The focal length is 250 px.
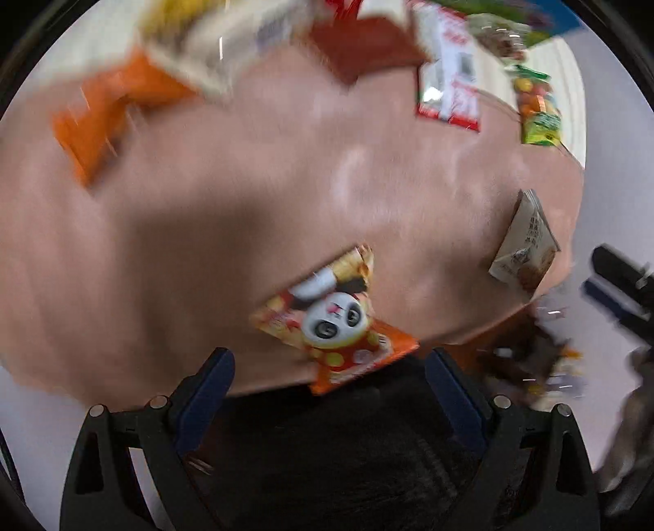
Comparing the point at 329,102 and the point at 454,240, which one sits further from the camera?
the point at 454,240

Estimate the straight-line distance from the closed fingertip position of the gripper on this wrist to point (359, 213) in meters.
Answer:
0.087

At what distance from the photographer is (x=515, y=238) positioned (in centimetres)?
18.4

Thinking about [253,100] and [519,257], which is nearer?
[253,100]

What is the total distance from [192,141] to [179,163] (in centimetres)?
1.5

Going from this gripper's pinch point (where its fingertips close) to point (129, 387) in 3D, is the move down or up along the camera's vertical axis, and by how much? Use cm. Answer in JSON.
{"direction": "down", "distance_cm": 5.9}

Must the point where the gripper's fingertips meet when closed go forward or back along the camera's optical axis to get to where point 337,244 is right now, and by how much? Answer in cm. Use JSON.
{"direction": "forward", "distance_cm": 3.2}

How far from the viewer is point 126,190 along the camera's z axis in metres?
0.112

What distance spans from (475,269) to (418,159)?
0.112m

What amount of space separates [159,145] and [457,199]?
0.207 m

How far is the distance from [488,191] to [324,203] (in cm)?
13.7

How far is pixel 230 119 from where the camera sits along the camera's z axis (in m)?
0.114

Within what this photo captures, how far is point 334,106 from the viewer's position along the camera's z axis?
12.3cm

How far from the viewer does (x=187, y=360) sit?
16.8cm

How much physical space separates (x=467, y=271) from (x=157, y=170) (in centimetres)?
24.3

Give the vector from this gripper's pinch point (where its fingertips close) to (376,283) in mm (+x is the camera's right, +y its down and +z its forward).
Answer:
(36, -36, 49)

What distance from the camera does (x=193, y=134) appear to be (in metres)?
0.111

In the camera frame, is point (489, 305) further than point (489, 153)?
Yes

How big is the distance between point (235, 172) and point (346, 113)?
7.6cm

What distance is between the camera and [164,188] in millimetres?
120

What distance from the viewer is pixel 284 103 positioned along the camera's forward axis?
0.384 ft

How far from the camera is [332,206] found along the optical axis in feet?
0.488

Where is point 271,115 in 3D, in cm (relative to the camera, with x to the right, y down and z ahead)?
(-3.2, -9.8, 11.8)

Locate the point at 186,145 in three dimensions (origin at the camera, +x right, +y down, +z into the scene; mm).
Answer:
(-82, -82, 112)

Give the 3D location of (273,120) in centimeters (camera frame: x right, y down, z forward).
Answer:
(-3.1, -9.6, 12.0)
